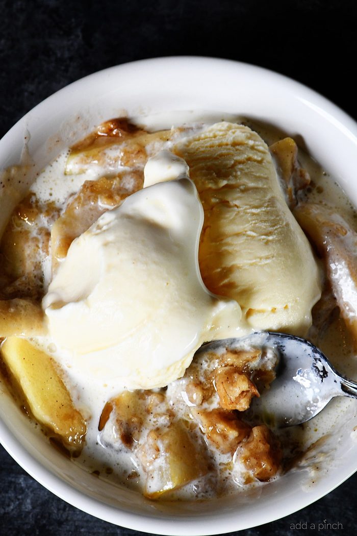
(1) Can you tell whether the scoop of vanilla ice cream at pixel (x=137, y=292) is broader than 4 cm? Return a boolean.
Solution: true
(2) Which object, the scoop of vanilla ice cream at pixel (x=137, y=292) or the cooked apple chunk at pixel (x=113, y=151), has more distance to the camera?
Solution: cooked apple chunk
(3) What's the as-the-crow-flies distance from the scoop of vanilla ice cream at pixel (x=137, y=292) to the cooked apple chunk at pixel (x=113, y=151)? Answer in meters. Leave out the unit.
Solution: 0.081
